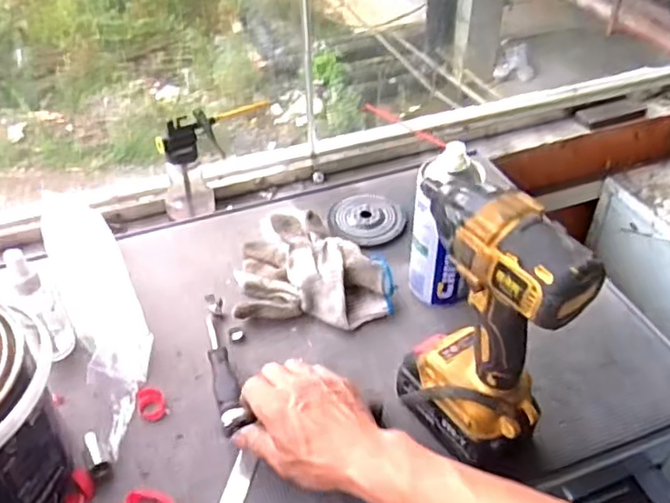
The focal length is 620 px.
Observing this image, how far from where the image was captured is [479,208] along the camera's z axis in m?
0.418

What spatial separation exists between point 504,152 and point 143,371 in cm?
62.4

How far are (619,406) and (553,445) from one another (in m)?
0.080

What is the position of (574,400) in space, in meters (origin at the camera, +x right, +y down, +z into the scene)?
(0.227, 0.141, 0.593)

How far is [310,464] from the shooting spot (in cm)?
46.4

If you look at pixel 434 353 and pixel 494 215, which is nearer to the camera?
pixel 494 215

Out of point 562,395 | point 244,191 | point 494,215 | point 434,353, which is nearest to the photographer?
point 494,215

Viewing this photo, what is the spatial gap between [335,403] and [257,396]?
66 mm

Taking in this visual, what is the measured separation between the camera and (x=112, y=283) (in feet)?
2.275

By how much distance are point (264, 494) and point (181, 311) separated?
0.234 metres

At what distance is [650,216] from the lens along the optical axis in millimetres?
970

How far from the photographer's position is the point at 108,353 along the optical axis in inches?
24.52

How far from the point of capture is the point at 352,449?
45.7 centimetres

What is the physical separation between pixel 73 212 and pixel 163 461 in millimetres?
388

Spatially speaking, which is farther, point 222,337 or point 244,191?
point 244,191

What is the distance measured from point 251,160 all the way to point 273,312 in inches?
11.96

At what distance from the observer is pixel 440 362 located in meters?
0.522

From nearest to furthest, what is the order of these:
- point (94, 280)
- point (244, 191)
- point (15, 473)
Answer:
point (15, 473), point (94, 280), point (244, 191)

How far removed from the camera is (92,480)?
0.531m

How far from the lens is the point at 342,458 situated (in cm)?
45.6

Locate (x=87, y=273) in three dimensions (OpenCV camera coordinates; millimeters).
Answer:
(-283, 25, 706)

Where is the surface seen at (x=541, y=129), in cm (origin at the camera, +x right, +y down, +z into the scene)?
(33.4, -19.7, 100.9)

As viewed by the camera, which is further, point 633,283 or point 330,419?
point 633,283
